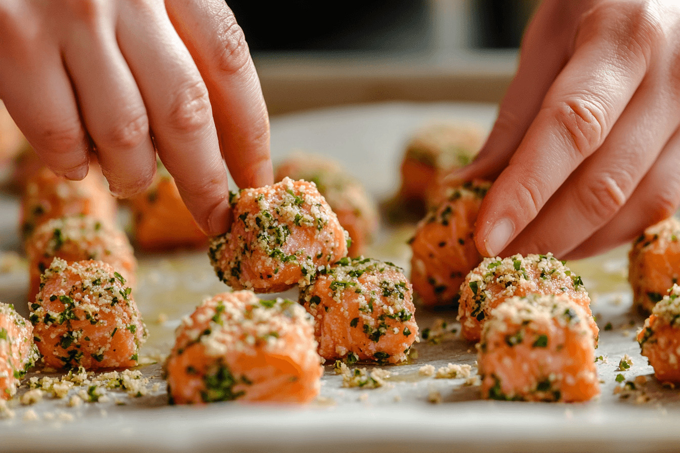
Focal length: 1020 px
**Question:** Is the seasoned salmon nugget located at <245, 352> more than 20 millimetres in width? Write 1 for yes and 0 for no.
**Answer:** 1

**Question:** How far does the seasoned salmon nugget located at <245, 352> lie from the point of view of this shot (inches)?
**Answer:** 10.3 inches

